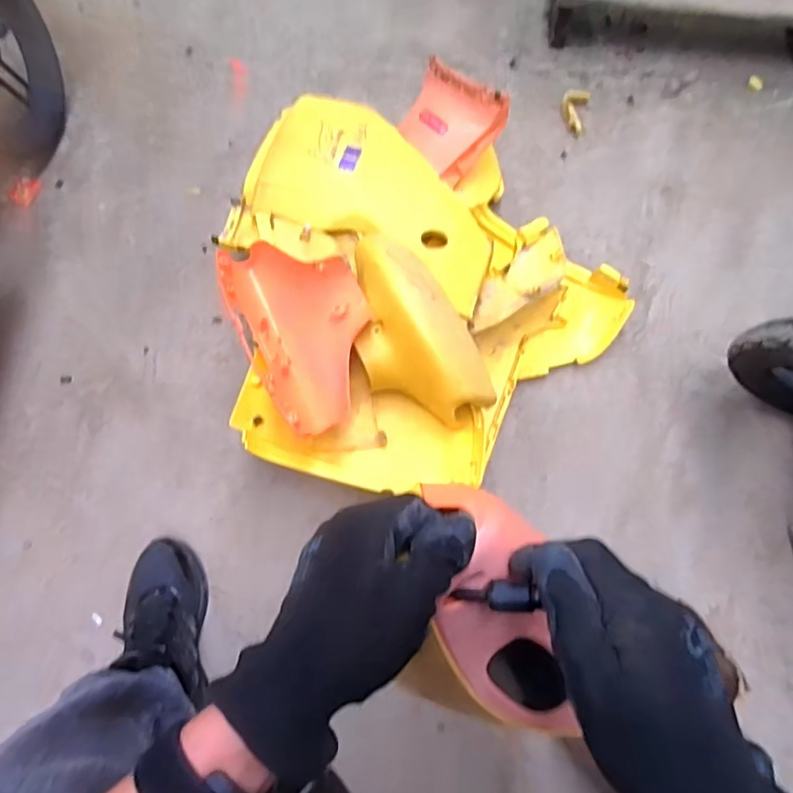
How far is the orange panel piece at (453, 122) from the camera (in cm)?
99.5
